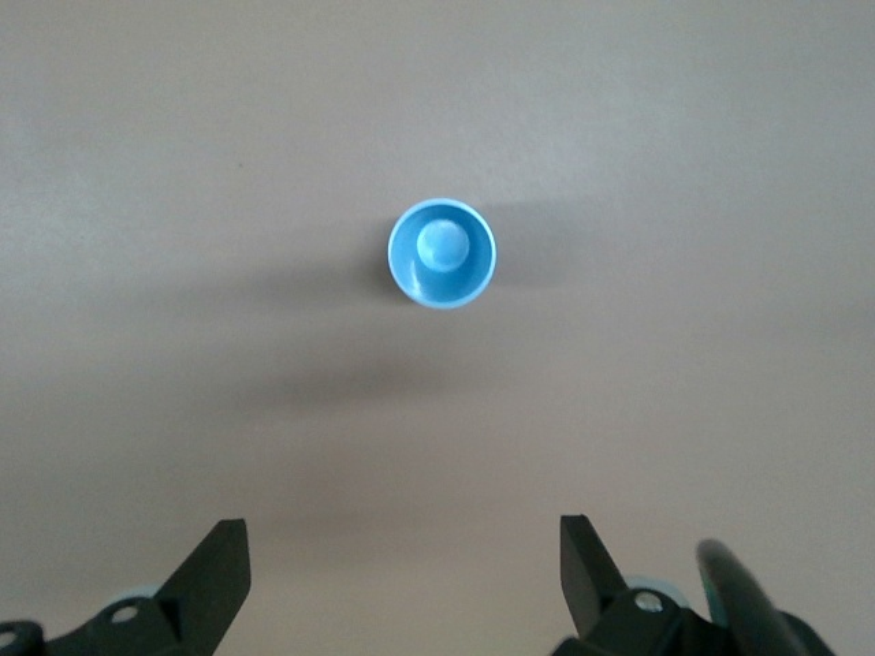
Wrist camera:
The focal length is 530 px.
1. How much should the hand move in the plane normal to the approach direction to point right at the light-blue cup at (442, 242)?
1.5 cm to the right; 10.2 cm up.
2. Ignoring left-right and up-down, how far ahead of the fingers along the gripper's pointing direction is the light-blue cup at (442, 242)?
About 33.4 cm.
